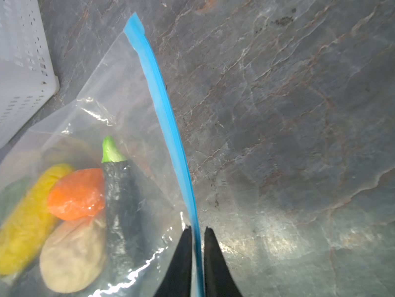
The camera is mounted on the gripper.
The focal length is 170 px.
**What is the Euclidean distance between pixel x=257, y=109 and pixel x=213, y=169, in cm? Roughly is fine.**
6

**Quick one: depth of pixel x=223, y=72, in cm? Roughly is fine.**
14

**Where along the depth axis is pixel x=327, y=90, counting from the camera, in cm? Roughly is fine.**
11

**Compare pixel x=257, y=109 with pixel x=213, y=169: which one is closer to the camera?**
pixel x=257, y=109

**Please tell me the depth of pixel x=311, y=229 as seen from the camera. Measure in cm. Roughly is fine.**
12

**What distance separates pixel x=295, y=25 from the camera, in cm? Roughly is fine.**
11

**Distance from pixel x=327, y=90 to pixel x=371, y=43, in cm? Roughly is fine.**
3

